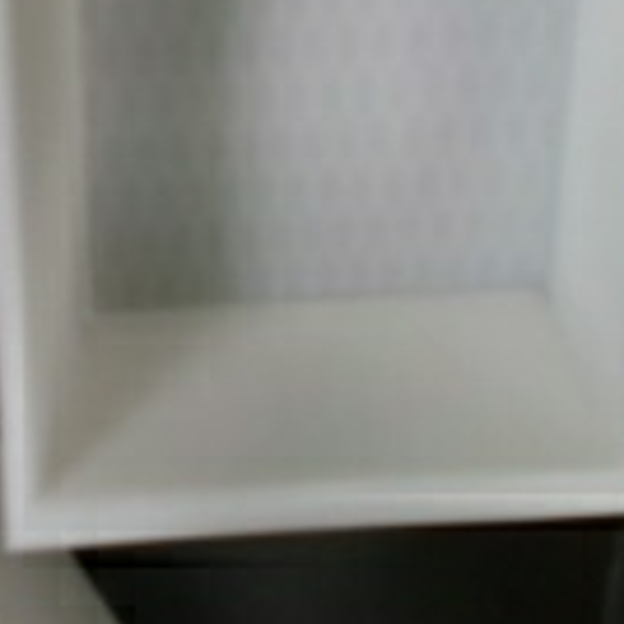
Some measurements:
whether pixel (509, 25) is farther from the viewer than pixel (202, 542)
Return a boolean.
Answer:
False
Does pixel (412, 468) or pixel (412, 109) sit farther from the camera? Reply in plain English.
Answer:
Pixel (412, 109).
For pixel (440, 146) and pixel (263, 509), whose distance to the camera is larger? Reply in plain English.
Answer:
The farther one is pixel (440, 146).
